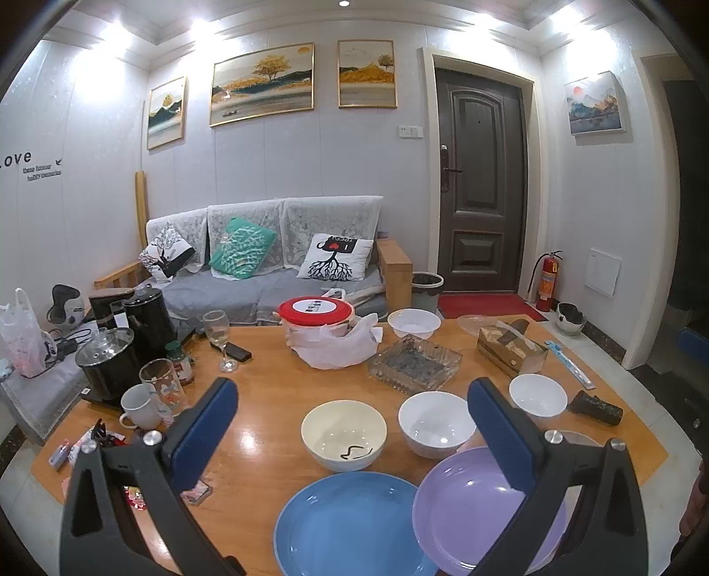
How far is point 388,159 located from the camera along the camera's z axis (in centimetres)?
167.3

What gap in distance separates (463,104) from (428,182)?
86.1 centimetres

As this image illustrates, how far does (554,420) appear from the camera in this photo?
1.220ft

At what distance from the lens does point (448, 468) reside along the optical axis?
28.4 cm

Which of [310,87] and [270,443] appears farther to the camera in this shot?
[310,87]

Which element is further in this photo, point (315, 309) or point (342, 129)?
point (342, 129)

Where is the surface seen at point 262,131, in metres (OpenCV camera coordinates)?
(-0.637, -1.191, 1.574)

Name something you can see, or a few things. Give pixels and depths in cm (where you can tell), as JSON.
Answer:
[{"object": "cream bowl", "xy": [344, 434], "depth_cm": 39.1}, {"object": "sofa", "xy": [266, 266], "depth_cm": 173.1}, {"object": "glass ashtray", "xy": [414, 363]}, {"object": "wooden tissue box", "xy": [510, 346], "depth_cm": 51.8}, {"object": "phone", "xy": [235, 352], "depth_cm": 62.4}, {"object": "wooden table", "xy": [266, 399], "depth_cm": 48.9}]

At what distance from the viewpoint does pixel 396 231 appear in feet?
6.088

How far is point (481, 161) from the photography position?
1848 millimetres

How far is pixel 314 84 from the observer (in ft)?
4.757

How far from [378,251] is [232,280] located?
35.68 inches

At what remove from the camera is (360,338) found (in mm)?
547

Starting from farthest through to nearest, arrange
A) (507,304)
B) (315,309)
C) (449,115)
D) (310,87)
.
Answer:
(507,304), (449,115), (310,87), (315,309)

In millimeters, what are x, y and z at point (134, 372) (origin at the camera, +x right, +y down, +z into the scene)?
(-451, 149, 409)

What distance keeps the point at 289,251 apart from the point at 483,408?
5.777ft

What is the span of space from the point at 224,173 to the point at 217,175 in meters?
0.063

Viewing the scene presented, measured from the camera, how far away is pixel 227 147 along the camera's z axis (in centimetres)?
160.0
